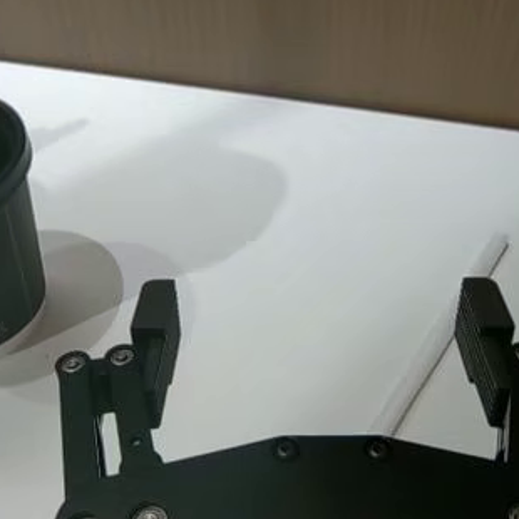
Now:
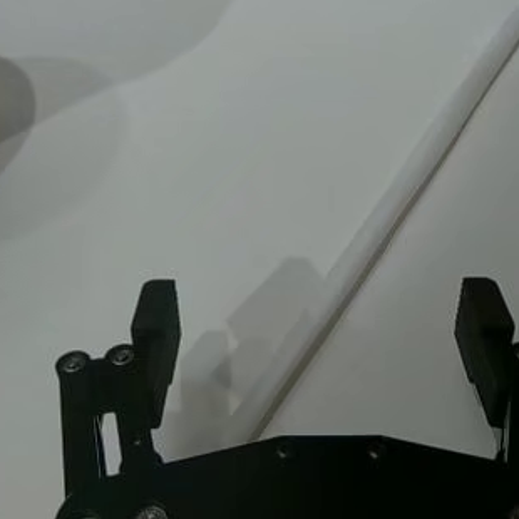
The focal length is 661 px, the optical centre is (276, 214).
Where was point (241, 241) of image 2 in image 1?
[290, 413]
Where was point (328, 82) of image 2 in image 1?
[355, 283]
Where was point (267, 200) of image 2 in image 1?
[308, 379]
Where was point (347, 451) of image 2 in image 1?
on the gripper
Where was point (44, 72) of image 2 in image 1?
[129, 257]
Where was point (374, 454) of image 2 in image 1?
on the gripper
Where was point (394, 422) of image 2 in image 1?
out of view
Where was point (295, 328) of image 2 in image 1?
hidden
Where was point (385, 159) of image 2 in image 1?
[400, 351]
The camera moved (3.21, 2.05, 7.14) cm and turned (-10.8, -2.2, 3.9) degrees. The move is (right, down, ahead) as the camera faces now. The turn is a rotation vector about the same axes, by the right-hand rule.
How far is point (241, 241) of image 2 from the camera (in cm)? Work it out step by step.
Same point in image 1: (290, 413)
Lens distortion: small
Corrected for the turn = (290, 413) rotated by (10.8, 2.2, -3.9) degrees = (323, 281)
Disparity in x = 323 - 241 = 82 px
Pixels from centre = 323 - 276 = 47 px
Depth = (focal length × move right - pixels from centre × move ahead) / disparity = (661 × 3.21 - 47 × 7.14) / 82 = (2121.81 - 335.58) / 82 = 1786.23 / 82 = 21.8 cm
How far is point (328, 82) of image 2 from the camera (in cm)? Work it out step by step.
Same point in image 1: (355, 283)
Lens distortion: small
Corrected for the turn = (355, 283) rotated by (10.8, 2.2, -3.9) degrees = (381, 152)
Disparity in y = 152 - 82 = 70 px
Pixels from centre = 152 - 214 = -62 px
Depth = (focal length × move down - pixels from centre × move ahead) / disparity = (661 × 2.05 - (-62) × 7.14) / 70 = (1355.05 - (-442.68)) / 70 = 1797.73 / 70 = 25.7 cm
